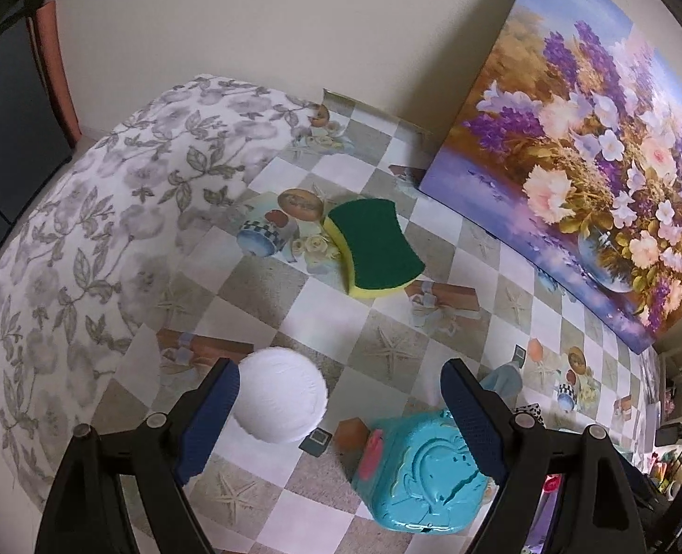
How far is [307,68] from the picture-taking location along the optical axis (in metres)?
0.370

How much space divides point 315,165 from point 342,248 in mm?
131

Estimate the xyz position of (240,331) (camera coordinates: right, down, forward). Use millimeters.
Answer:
(-88, 47, 238)

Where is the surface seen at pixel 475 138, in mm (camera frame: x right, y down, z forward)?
(157, -163, 282)

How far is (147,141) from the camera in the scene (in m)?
0.315

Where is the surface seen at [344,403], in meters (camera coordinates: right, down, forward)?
(0.003, 0.108, 0.229)

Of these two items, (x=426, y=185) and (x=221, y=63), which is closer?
(x=426, y=185)

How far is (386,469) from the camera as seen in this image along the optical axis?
5.56 inches

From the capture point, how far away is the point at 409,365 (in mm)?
255

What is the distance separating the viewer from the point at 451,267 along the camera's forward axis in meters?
0.313

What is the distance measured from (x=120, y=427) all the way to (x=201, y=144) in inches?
13.75

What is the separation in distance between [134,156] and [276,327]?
0.319 meters

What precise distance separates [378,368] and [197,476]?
0.189 meters

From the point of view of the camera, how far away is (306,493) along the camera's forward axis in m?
0.187

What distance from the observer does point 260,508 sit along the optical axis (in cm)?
17.3

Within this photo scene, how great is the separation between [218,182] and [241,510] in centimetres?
33.9

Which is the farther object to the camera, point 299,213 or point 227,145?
point 227,145

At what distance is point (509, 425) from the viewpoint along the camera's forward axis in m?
0.067

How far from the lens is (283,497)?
18.2 centimetres

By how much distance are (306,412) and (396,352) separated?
146 millimetres

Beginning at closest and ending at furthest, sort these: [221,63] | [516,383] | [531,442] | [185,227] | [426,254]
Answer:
[531,442] → [516,383] → [185,227] → [426,254] → [221,63]

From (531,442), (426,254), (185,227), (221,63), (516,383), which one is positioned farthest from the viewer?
(221,63)
